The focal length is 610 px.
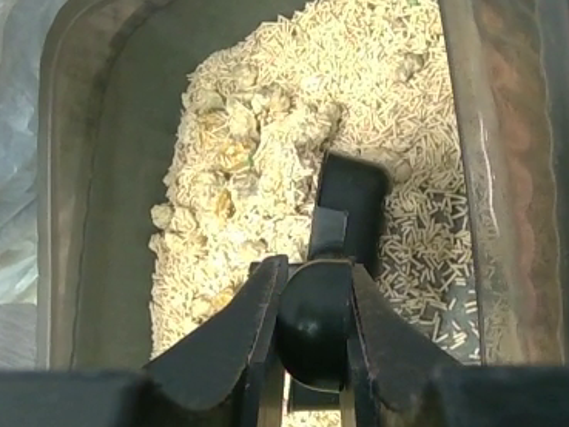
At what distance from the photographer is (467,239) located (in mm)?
260

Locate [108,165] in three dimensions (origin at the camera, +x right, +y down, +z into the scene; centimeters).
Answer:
(-9.5, -2.6, 33.3)

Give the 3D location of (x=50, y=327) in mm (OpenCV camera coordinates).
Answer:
(-111, 54, 297)

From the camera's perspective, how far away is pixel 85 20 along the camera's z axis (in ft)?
0.947

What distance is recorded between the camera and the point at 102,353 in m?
0.329

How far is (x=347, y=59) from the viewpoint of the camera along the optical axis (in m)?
0.305

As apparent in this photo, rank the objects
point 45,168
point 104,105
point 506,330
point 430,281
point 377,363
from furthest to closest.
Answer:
point 104,105 → point 45,168 → point 430,281 → point 506,330 → point 377,363

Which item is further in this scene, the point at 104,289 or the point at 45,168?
the point at 104,289

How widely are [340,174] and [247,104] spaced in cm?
13.1

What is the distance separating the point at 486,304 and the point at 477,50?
0.250 feet

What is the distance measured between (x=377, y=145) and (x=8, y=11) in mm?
188

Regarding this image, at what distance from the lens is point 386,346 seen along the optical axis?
0.294ft

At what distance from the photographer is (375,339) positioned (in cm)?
9.3

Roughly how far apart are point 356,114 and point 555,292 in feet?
0.483

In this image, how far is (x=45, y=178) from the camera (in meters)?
0.298

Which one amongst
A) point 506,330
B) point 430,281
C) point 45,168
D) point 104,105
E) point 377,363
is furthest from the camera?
point 104,105

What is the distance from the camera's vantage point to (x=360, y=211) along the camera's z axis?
0.221 metres

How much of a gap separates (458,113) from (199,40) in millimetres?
216

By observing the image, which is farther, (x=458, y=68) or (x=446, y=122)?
(x=446, y=122)

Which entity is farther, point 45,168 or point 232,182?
point 232,182

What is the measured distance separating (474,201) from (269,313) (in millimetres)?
94

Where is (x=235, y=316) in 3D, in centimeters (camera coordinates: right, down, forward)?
(-0.8, 1.8, 10.5)

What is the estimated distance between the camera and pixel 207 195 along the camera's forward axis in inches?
13.67
